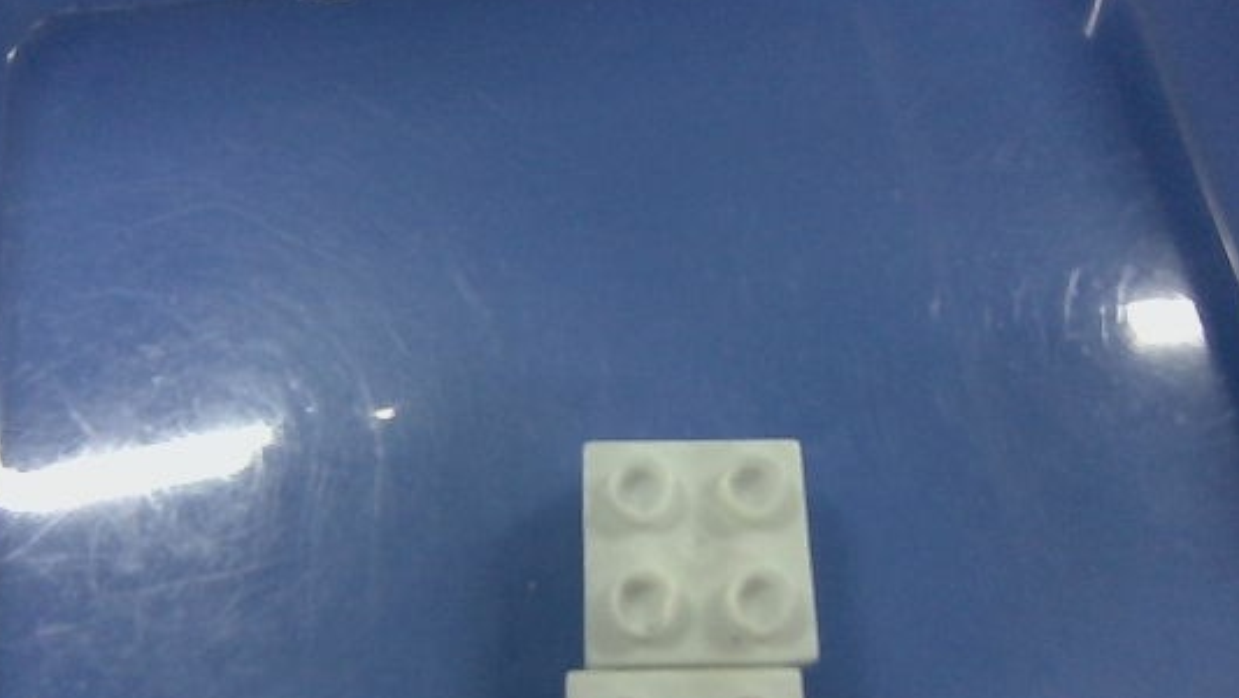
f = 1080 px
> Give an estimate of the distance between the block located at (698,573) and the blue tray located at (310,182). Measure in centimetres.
approximately 10.3 centimetres
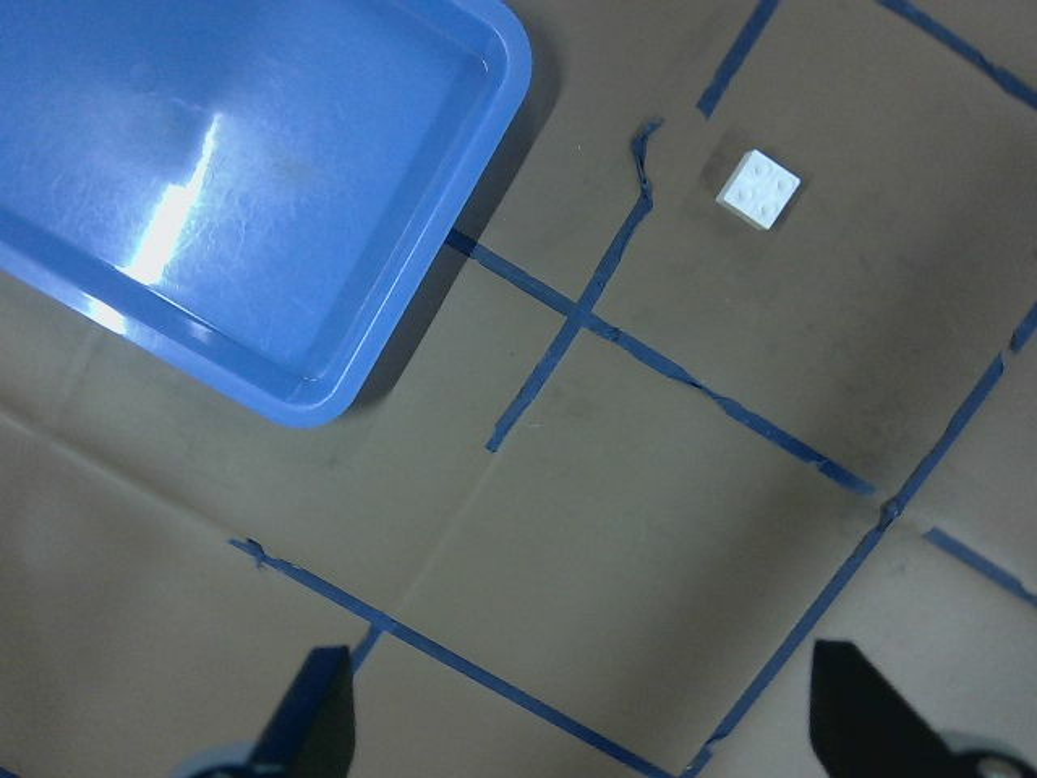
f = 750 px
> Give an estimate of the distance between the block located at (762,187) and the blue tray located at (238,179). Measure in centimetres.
approximately 30.2 centimetres
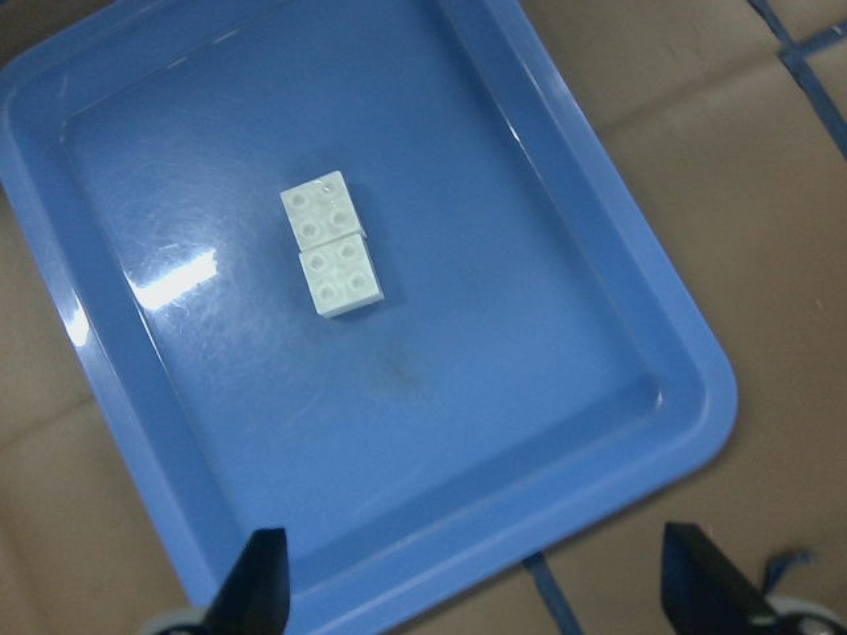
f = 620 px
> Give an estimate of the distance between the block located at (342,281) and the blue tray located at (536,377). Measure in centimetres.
approximately 10.7 centimetres
